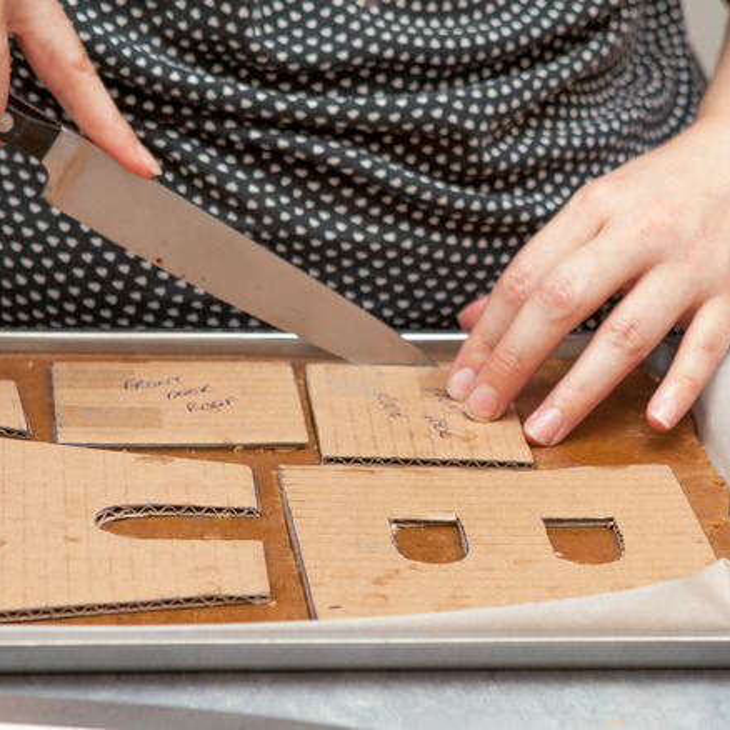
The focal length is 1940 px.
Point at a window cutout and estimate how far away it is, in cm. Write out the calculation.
Location: (429, 539)
Edges: (389, 529), (469, 545)
Size in the image = sqrt((469 - 389)^2 + (545 - 529)^2) = 82 px
True size: about 3.1 cm
Distance from the camera = focal length * true size / size in the image = 1940 * 3.1 / 82 = 73.3 cm
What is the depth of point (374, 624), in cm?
66.1
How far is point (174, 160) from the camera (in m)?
0.85
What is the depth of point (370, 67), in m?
0.85
